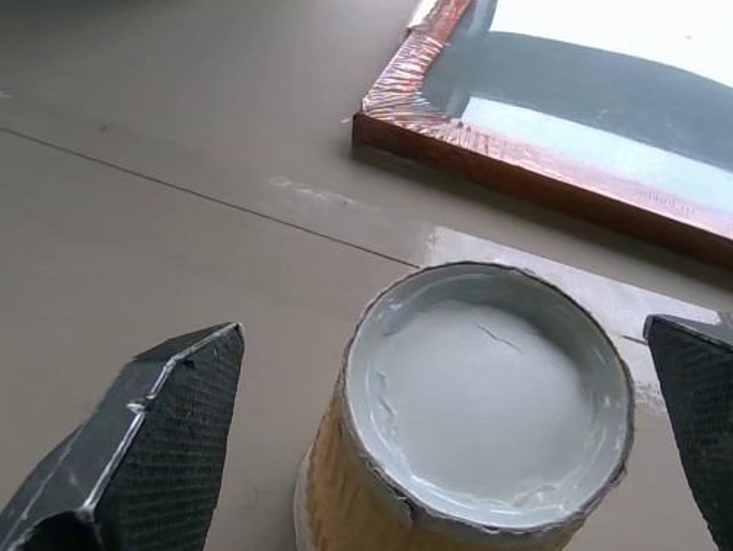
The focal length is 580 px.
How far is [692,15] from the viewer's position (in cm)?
35.6

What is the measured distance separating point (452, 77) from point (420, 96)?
0.028 meters

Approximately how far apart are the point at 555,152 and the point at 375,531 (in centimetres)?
19.3

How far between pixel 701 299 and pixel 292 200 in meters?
0.164

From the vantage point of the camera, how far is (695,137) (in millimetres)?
268

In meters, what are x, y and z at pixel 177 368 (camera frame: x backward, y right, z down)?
(-0.077, -0.025, 0.012)

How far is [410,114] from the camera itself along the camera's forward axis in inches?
9.75

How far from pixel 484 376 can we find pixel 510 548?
0.092 feet

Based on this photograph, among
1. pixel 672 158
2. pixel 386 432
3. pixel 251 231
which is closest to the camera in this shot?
pixel 386 432

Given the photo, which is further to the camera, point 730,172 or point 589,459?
point 730,172

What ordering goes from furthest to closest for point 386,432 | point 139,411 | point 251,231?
point 251,231
point 386,432
point 139,411

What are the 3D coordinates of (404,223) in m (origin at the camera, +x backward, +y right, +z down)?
(-0.224, 0.015, -0.020)

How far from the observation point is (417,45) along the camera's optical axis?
29.7 cm

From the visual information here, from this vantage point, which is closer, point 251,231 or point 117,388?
point 117,388

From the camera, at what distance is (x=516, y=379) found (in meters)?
0.101

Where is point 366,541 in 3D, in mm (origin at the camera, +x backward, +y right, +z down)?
(-100, 0, 47)

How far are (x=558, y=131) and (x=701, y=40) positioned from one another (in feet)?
0.523

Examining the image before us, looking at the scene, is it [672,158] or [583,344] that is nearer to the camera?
[583,344]

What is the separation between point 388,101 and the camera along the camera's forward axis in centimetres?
25.3

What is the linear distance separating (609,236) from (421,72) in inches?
4.66

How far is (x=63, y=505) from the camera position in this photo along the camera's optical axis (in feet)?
0.192

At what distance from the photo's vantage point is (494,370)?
10.2 cm

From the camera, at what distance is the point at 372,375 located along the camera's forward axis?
0.099m
